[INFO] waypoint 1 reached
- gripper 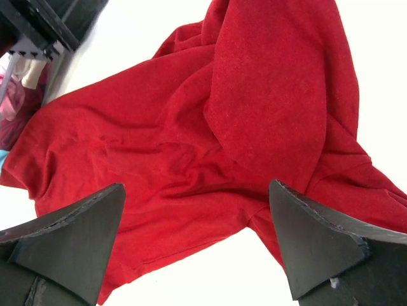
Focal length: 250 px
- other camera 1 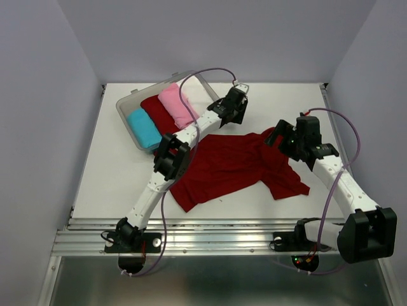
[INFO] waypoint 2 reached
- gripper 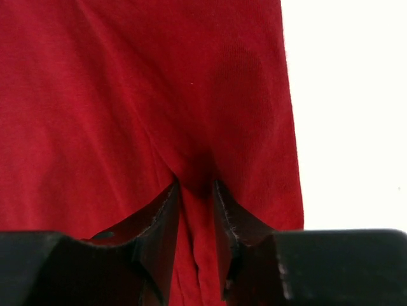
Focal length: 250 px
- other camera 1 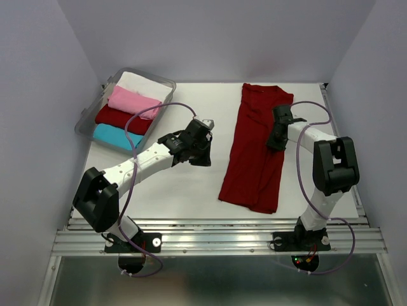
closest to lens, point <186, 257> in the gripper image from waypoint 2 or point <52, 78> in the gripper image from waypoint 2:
point <52, 78> in the gripper image from waypoint 2
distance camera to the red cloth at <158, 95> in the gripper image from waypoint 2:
128mm
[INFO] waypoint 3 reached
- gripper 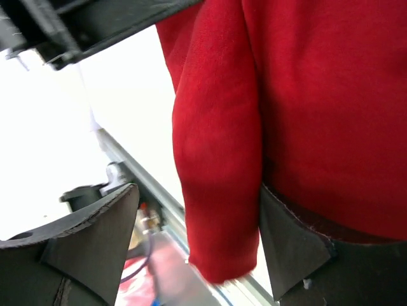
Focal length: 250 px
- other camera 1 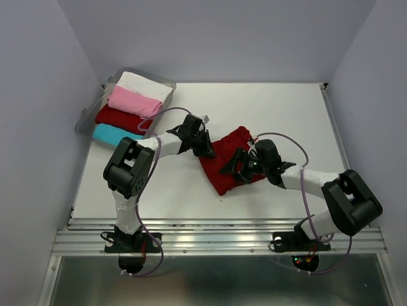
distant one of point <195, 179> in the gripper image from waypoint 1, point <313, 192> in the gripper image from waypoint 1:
point <195, 179> in the gripper image from waypoint 1
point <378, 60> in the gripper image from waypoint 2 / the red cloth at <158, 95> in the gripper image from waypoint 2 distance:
109mm
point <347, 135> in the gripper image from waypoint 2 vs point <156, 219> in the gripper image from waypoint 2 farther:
point <347, 135> in the gripper image from waypoint 2
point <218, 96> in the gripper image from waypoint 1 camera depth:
212mm
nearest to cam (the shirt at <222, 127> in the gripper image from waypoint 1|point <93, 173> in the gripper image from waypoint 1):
the shirt at <222, 127> in the gripper image from waypoint 1
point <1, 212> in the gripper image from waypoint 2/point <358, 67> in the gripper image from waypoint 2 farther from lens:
point <1, 212> in the gripper image from waypoint 2
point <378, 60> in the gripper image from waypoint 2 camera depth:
121mm
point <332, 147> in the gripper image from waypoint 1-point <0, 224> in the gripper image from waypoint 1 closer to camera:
point <332, 147> in the gripper image from waypoint 1
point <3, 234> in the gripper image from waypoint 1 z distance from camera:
77mm
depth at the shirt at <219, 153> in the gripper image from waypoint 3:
129mm
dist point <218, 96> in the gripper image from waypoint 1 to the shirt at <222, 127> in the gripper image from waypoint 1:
28mm
